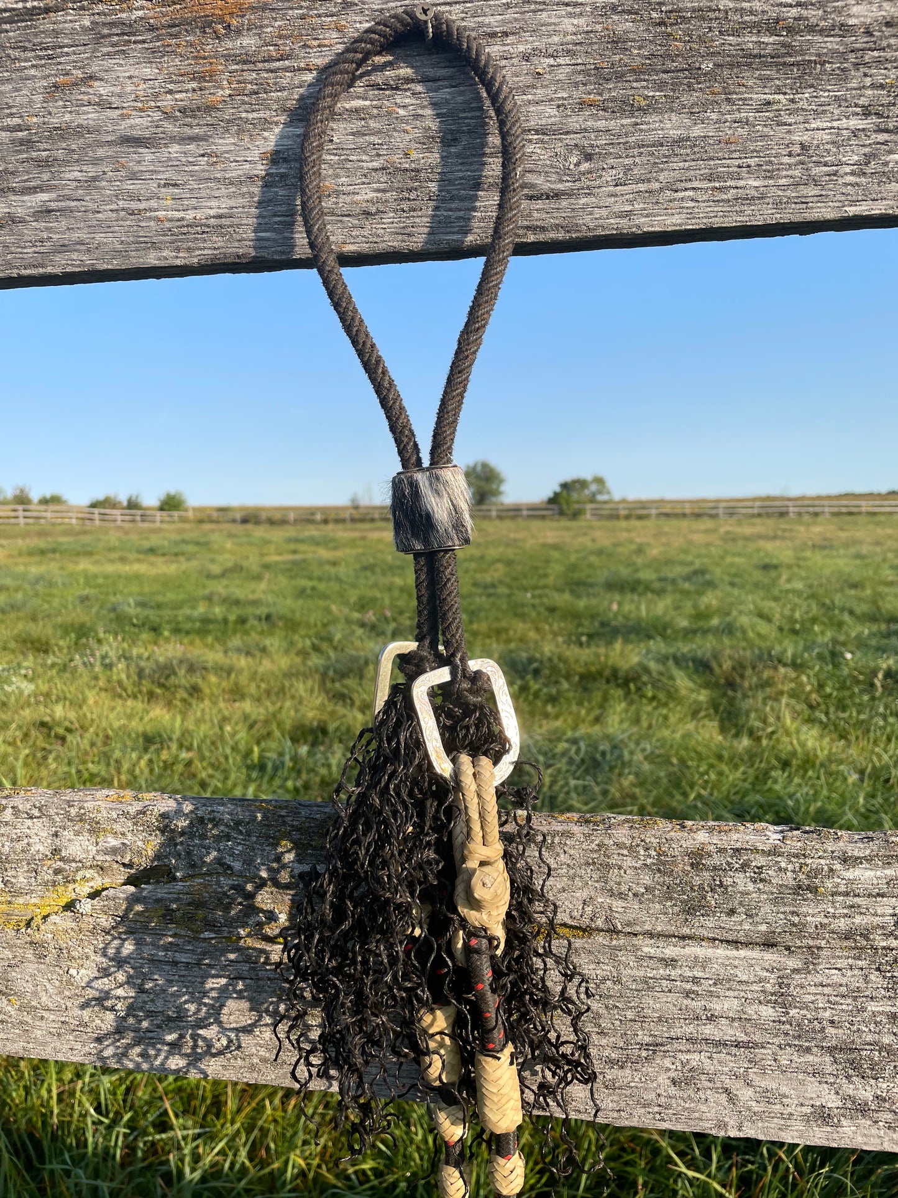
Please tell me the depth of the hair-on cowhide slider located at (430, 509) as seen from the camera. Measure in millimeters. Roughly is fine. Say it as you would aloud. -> Three hundred seventy-four millimetres
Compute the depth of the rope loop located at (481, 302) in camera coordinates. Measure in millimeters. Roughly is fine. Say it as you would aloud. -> Three hundred eighty-eight millimetres
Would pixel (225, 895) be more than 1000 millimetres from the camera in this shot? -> No
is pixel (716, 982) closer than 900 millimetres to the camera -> Yes
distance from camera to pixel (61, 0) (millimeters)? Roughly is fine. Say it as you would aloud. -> Four hundred thirty-one millimetres
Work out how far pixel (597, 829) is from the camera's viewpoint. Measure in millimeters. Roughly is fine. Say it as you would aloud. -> Four hundred twelve millimetres
